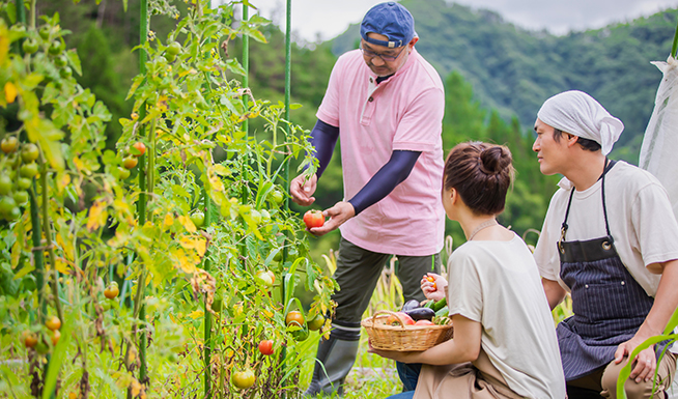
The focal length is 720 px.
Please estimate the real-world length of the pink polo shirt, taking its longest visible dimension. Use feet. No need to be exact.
Around 3 feet long.
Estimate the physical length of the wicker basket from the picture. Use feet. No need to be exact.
1 foot.
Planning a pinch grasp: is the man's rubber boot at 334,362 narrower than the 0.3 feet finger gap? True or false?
False.
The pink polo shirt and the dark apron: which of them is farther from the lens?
The pink polo shirt is the more distant one.
